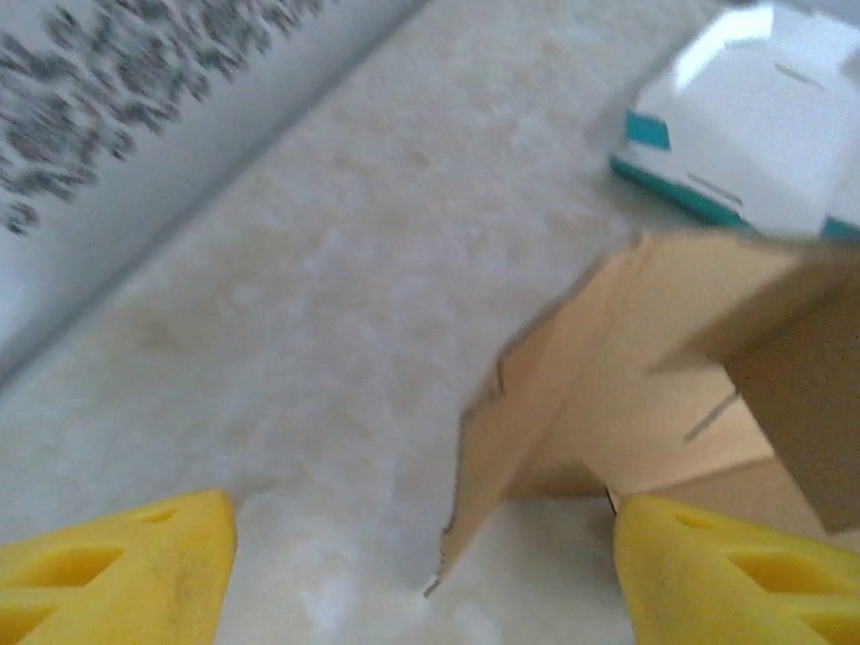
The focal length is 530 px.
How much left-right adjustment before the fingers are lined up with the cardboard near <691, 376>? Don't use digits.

Right: seven centimetres.

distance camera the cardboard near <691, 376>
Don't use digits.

Fifteen centimetres.

